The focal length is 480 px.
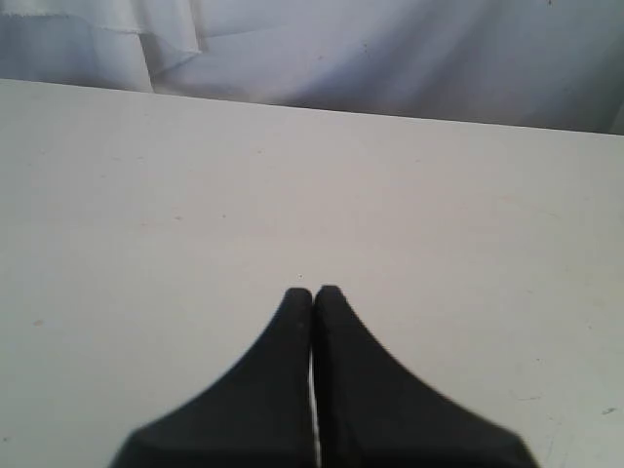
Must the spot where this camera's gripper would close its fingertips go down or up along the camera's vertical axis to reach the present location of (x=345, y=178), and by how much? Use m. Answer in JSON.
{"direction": "up", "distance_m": 0.069}

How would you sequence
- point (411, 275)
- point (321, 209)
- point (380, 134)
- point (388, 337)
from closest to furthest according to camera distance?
point (388, 337), point (411, 275), point (321, 209), point (380, 134)

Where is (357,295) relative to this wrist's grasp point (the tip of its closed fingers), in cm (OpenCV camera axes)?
(3.5, 3.4, 25.7)

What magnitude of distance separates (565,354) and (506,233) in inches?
5.64

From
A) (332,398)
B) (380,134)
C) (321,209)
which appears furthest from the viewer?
(380,134)

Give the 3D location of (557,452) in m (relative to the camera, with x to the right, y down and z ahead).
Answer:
(0.142, 0.139, 0.280)

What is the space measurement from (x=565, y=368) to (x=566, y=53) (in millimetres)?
637

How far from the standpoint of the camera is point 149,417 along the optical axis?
28.4 cm

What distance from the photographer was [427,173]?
0.550 m

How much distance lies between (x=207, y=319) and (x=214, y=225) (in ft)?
0.380

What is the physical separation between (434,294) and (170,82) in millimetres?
680

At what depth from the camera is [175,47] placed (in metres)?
0.818

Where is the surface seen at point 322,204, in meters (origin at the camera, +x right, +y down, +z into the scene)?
(0.012, -0.008, 0.484)

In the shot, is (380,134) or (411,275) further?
(380,134)

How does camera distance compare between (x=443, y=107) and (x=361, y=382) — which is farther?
(x=443, y=107)

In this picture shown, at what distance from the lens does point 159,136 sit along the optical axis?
0.590 meters

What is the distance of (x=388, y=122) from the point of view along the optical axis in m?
0.667

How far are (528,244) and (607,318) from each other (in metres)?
0.094

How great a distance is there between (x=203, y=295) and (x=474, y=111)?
67.2cm

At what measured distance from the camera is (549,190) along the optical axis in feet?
1.746

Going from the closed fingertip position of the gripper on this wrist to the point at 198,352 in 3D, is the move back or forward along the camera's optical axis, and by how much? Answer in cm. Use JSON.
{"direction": "forward", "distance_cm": 20.5}

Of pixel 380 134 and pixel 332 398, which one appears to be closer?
pixel 332 398

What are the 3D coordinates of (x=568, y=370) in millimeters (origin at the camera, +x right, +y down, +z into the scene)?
(175, 108, 329)

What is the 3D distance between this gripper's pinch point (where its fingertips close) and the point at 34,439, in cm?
23.6

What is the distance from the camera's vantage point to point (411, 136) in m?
0.631

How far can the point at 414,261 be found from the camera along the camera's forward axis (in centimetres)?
41.6

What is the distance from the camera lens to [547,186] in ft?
1.773
